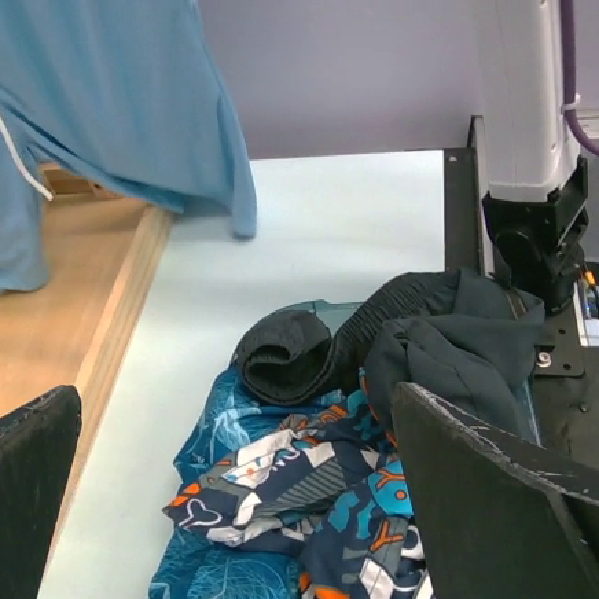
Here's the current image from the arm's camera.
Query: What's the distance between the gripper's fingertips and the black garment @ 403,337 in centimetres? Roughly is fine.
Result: My estimate: 25 centimetres.
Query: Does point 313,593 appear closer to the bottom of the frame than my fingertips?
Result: Yes.
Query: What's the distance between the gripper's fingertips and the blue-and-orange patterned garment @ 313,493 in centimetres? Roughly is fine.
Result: My estimate: 27 centimetres.
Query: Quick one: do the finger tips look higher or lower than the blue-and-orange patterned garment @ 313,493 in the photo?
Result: In the photo, the finger tips appear higher than the blue-and-orange patterned garment @ 313,493.
